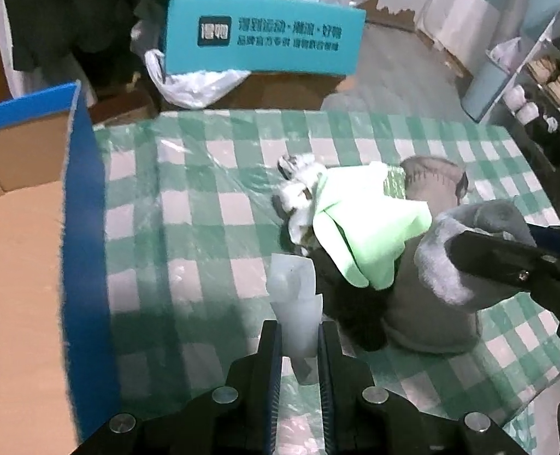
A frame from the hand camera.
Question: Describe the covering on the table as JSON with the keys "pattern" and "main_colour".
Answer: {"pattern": "checked", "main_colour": "green"}

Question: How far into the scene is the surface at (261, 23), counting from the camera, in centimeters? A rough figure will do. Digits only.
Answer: 47

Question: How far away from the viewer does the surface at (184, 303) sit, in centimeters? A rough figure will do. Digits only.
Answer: 24

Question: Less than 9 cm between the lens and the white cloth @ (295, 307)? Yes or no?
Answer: no

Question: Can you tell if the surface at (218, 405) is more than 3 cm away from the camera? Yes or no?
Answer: yes

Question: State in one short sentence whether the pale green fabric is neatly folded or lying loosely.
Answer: The pale green fabric is lying loosely.

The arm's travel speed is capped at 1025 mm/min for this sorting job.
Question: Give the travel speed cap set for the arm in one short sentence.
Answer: The arm's travel speed is capped at 1025 mm/min.

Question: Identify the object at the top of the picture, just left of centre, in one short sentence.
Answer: It is a teal box with white printed writing on it.

